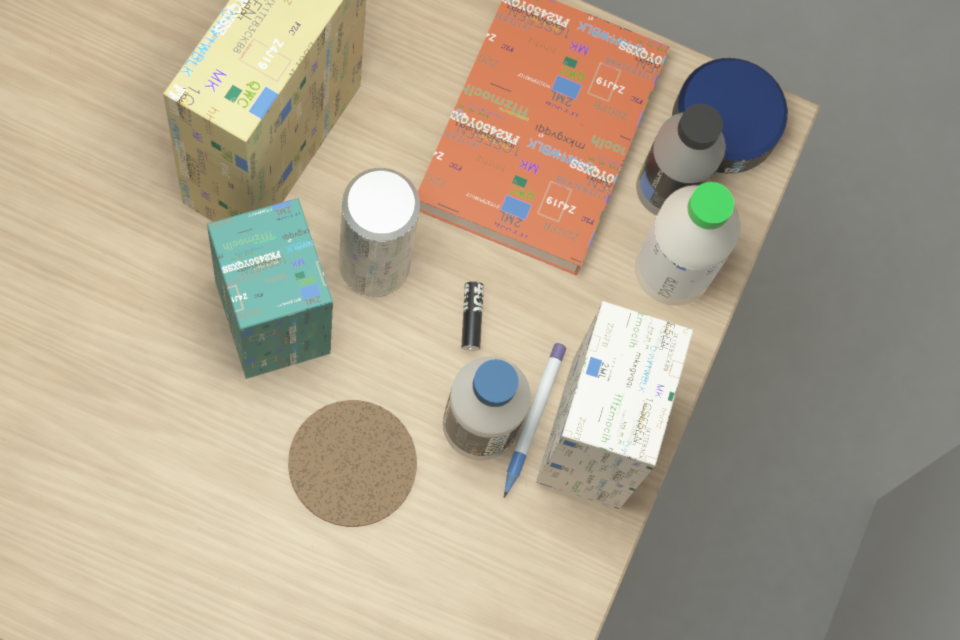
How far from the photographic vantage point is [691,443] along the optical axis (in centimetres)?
231.9

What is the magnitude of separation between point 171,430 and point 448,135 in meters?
0.301

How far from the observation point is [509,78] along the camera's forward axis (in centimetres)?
141.9

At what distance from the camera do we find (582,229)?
1.389 metres

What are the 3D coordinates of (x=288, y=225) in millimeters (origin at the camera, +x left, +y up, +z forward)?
(129, 64, 1259)

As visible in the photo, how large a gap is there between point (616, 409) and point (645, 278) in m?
0.190

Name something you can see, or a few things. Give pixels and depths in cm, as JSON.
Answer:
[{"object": "battery", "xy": [472, 316], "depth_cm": 137.1}, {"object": "can", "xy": [739, 108], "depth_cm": 141.6}]

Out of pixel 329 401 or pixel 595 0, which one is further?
pixel 595 0

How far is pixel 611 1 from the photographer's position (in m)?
2.488

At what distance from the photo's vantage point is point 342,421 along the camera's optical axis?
1349 mm

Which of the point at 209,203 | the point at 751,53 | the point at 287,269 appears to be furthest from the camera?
the point at 751,53

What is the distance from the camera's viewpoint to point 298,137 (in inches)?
52.27

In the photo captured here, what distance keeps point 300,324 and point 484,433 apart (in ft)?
0.479

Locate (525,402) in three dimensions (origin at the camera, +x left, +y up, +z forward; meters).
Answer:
(-0.031, -0.057, 1.277)

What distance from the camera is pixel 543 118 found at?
1.412m

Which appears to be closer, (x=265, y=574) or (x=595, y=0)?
(x=265, y=574)

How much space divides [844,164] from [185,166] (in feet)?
4.383

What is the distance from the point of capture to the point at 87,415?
133.8cm
